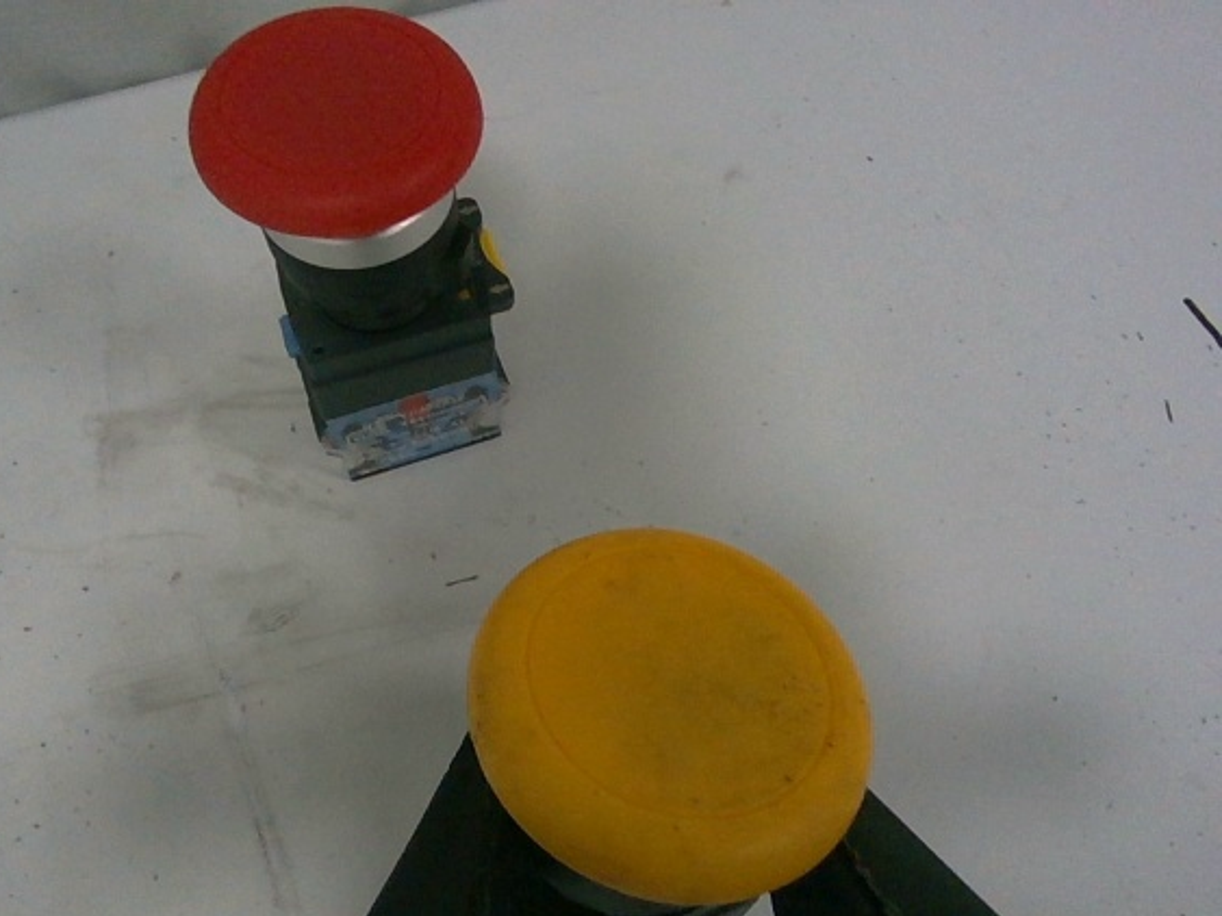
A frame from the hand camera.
Prompt: Reading the image from its top edge downward, does the yellow button at <669, 717> come before the red-capped button at <337, 120>?
Response: no

Prompt: Moving straight from the camera at a steady speed, which of the yellow button at <669, 717> or the red-capped button at <337, 120> would be reached later?
Response: the red-capped button

Prompt: If this image were shown on a transparent display and viewed from its back, is the yellow button at <669, 717> to the right or left of the red-capped button at <337, 120>?
Response: left

Prompt: To make the centring error on the red-capped button at <337, 120> worse, should the camera be rotated left or right?
Response: right

Prompt: If a torch held at the camera lights two identical objects, which ends up lit more strongly, the red-capped button at <337, 120> or the yellow button at <669, 717>?
Response: the yellow button

